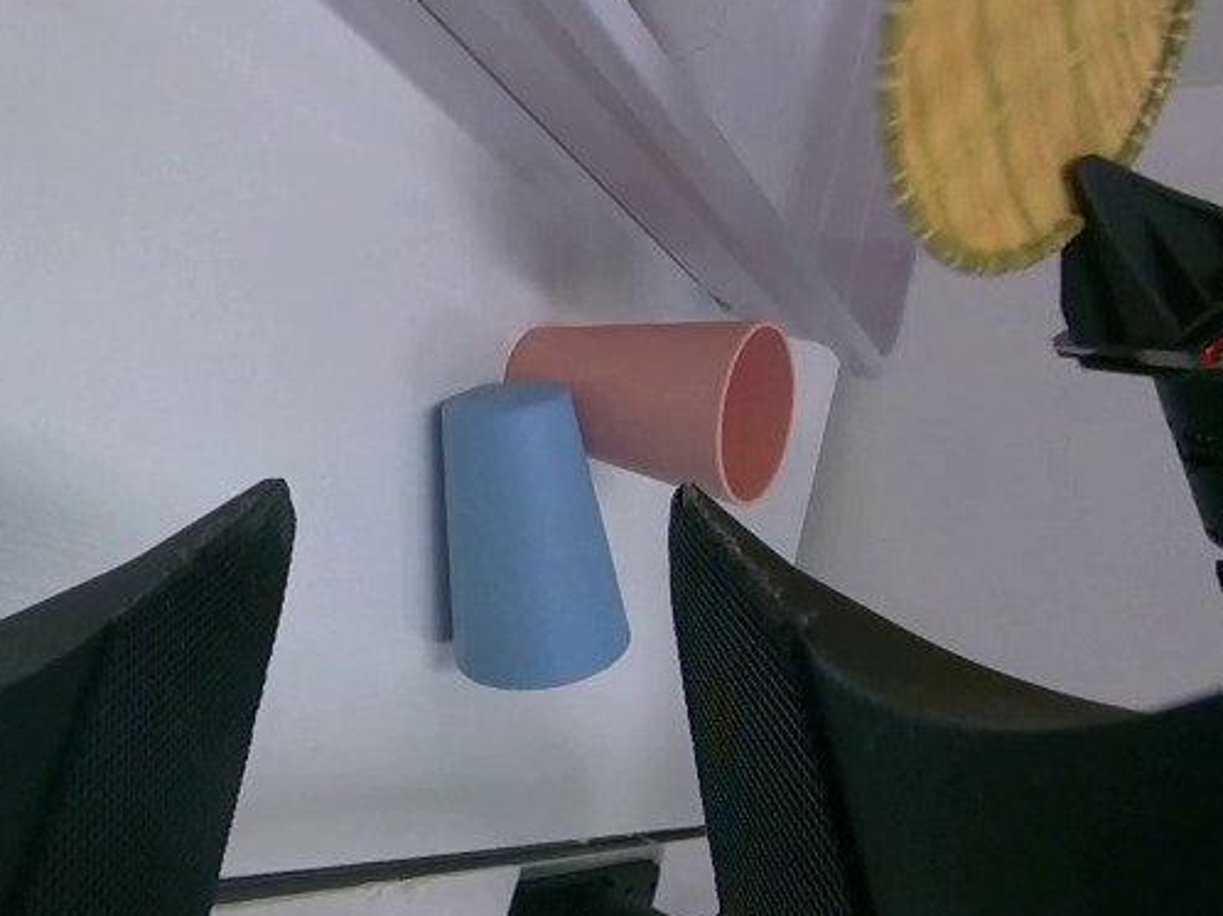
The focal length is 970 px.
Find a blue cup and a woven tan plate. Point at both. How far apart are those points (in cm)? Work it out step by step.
Blue cup: at (531, 575), depth ≈ 43.3 cm
Woven tan plate: at (1040, 8), depth ≈ 32.4 cm
Gap in the image plane ≈ 27.3 cm
Depth gap = 43.3 − 32.4 = 10.9 cm
Straight-line distance = √(gap in the image plane² + depth gap²) = √(27.3² + 10.9²) = 29.4 cm
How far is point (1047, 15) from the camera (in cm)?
32.8
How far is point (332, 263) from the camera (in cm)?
39.3
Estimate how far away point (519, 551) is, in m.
0.432
